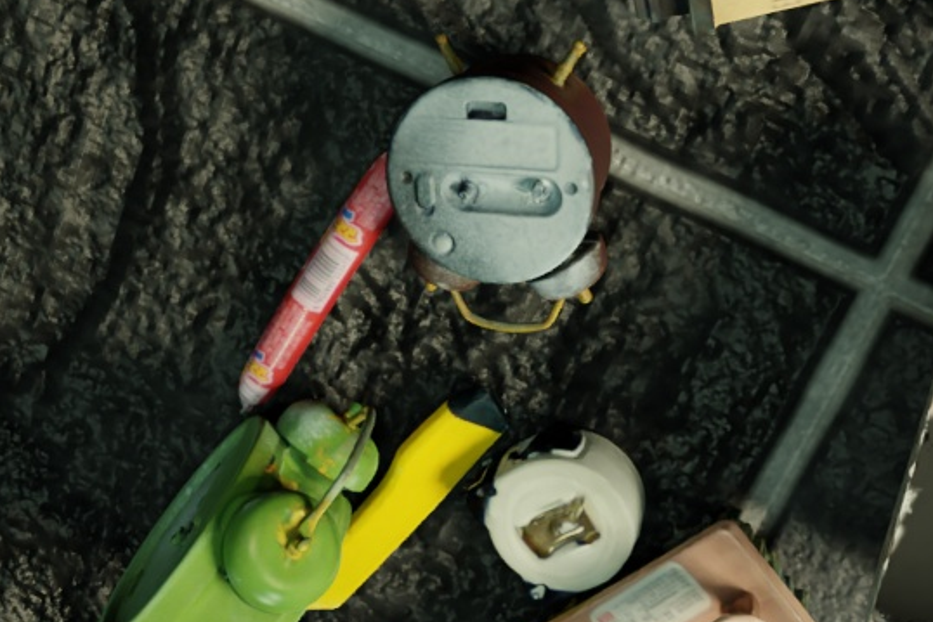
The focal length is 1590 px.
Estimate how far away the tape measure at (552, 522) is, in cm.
67.1
